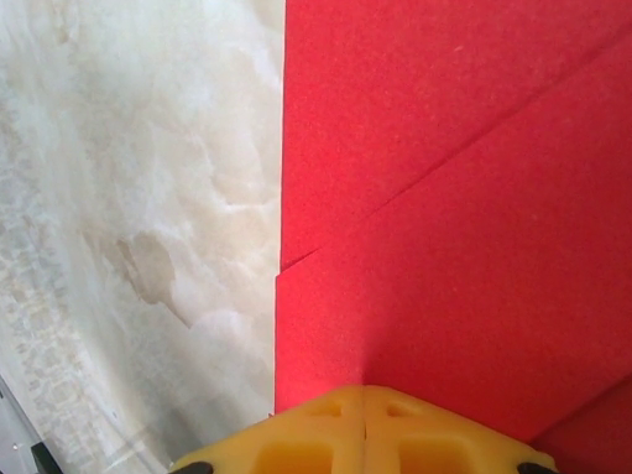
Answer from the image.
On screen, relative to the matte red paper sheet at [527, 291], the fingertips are lower.
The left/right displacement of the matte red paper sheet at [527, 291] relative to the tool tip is 2.0 cm right.
